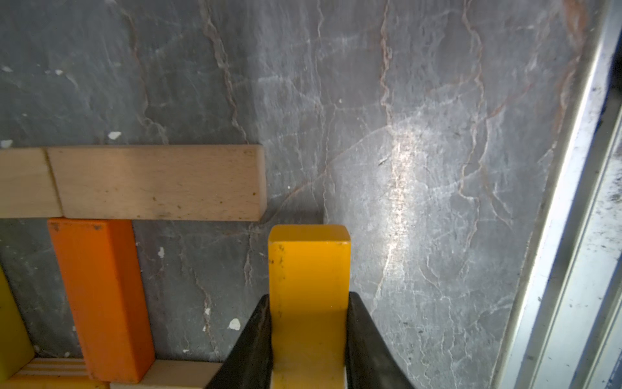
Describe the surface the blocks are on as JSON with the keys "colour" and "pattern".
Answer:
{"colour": "grey", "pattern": "marble-like veins"}
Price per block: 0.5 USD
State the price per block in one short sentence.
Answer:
The price per block is 0.5 USD.
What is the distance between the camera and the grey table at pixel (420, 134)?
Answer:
3.8 in
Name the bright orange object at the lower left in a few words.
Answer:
A rectangular block
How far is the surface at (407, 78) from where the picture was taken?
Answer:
3.6 in
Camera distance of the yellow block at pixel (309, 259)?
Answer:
2.9 in
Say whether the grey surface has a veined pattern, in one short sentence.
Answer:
Yes, the grey surface has a veined pattern.
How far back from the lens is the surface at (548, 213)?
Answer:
4.0 in
